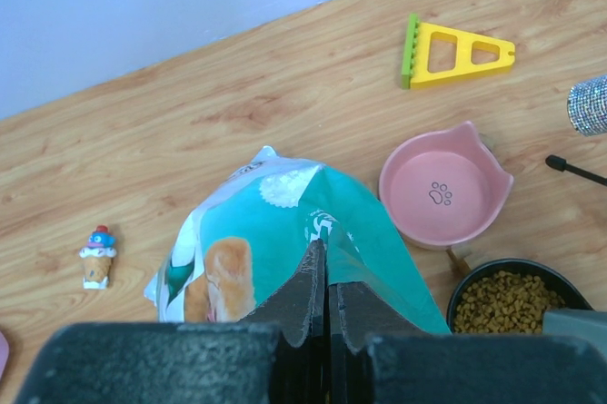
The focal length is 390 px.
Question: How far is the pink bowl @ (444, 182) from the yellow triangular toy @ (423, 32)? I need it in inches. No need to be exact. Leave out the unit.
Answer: 9

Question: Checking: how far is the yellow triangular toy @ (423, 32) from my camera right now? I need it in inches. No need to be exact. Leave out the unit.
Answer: 20

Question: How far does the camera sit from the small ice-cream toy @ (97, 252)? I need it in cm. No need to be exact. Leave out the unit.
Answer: 48

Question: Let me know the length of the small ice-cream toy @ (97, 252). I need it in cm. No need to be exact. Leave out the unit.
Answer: 8

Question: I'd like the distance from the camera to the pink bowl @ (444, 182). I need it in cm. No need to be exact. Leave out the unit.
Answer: 44

